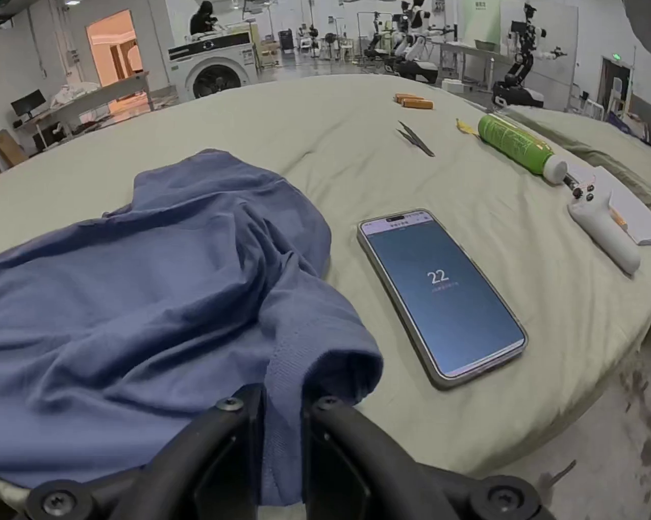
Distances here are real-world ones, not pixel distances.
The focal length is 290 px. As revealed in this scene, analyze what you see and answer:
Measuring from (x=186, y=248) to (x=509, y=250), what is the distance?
264 mm

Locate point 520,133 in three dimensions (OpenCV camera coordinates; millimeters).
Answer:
(306, -191, 360)

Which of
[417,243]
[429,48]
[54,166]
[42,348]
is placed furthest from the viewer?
[429,48]

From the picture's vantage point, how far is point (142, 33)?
161.59 inches

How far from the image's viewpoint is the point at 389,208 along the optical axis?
0.917 feet

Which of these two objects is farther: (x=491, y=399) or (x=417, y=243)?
(x=417, y=243)

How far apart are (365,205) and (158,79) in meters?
7.175

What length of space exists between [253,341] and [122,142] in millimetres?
740

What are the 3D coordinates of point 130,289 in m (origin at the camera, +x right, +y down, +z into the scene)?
(-0.136, 0.021, 0.172)

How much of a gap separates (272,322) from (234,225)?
8.5 cm

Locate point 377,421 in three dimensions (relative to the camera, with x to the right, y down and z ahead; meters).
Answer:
(0.030, 0.086, 0.139)

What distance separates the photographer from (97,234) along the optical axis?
244 mm

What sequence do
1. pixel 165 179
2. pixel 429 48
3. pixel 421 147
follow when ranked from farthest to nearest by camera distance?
pixel 429 48 > pixel 421 147 > pixel 165 179

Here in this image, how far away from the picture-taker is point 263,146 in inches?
16.84

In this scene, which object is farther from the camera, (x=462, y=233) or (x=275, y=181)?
(x=275, y=181)

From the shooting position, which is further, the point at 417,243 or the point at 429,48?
the point at 429,48

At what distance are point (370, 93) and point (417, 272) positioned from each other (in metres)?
0.687

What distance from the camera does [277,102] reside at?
26.27 inches

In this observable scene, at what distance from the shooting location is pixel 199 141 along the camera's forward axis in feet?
1.579

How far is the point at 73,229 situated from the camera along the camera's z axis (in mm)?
238

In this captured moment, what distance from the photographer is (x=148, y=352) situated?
4.88 inches

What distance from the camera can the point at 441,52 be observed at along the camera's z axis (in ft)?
13.198

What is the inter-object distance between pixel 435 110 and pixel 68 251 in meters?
0.726
